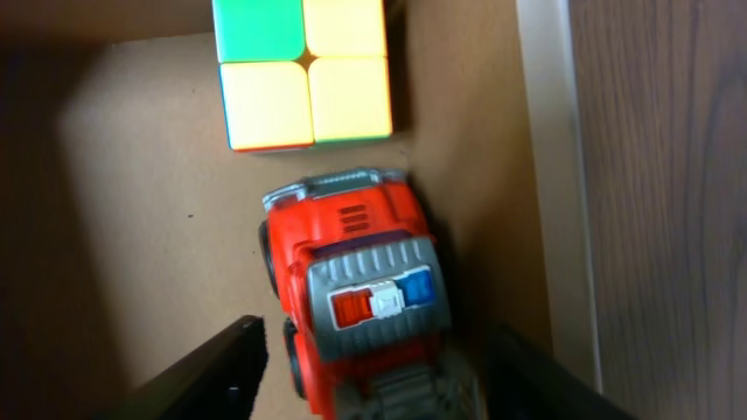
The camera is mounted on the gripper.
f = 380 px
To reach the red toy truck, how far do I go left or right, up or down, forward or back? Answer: 0.4 centimetres to the left, then 1.0 centimetres up, then 1.5 centimetres forward
